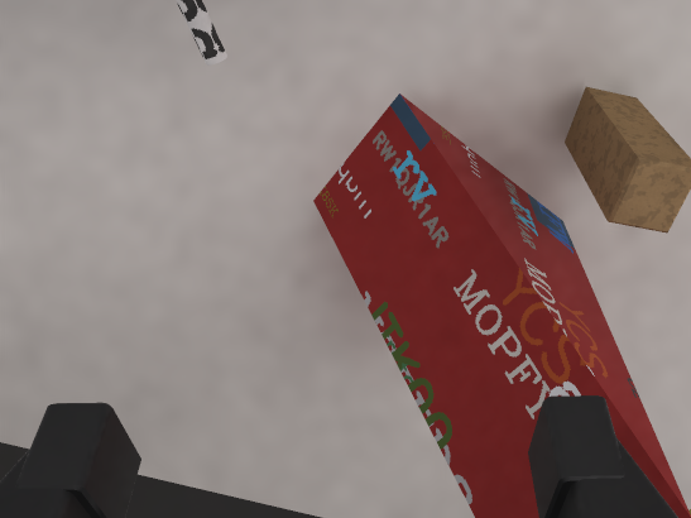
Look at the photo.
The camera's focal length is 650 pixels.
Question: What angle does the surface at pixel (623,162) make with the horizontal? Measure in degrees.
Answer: about 90°

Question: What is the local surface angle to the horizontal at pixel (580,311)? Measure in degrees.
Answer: about 90°

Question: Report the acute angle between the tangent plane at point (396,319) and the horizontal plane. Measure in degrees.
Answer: about 59°

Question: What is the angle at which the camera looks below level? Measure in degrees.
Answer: about 57°

